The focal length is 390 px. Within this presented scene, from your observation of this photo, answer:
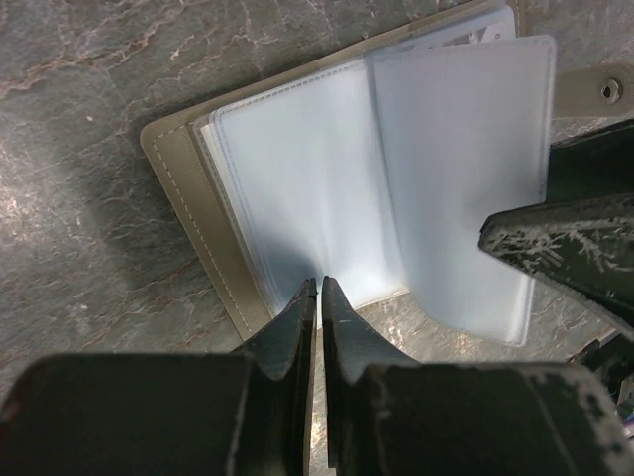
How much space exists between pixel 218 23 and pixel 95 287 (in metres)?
0.087

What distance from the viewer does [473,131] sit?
0.377 feet

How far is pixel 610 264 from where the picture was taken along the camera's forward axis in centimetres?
9.6

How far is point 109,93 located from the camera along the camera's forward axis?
4.12 inches

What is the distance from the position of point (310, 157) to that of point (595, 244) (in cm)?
8.7

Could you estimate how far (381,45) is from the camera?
13.7 centimetres

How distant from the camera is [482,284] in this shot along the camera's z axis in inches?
5.24

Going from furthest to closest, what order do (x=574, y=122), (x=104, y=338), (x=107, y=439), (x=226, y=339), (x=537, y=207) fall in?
(x=574, y=122)
(x=226, y=339)
(x=104, y=338)
(x=537, y=207)
(x=107, y=439)

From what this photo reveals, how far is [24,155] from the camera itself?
0.100m

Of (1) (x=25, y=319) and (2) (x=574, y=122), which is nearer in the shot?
(1) (x=25, y=319)

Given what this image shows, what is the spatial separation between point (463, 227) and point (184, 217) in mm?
92

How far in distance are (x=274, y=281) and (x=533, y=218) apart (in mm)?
88

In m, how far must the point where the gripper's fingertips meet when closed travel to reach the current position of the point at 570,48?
0.170

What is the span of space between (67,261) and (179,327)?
0.042m

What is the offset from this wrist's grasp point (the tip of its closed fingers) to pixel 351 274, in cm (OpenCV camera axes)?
(1.3, -0.5, 0.9)

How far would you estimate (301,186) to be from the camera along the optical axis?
136 mm

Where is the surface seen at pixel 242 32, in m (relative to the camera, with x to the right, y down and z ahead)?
(-0.024, -0.062, 0.116)

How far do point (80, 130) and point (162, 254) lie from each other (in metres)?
0.043

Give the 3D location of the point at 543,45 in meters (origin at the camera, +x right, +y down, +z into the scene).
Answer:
(0.055, -0.048, 0.096)

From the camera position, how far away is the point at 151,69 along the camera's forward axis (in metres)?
0.108

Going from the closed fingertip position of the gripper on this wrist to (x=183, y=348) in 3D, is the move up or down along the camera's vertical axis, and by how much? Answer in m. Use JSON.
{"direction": "down", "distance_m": 0.019}

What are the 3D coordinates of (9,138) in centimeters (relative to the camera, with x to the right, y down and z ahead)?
(-8.0, -2.6, 9.8)

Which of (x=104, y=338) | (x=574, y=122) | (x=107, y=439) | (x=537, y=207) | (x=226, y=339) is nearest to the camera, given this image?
(x=107, y=439)

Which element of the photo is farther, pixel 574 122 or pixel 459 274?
pixel 574 122

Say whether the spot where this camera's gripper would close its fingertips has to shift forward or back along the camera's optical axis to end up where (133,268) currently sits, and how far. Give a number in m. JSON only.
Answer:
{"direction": "back", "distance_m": 0.027}

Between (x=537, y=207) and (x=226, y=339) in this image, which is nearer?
(x=537, y=207)

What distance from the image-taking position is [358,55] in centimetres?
13.4
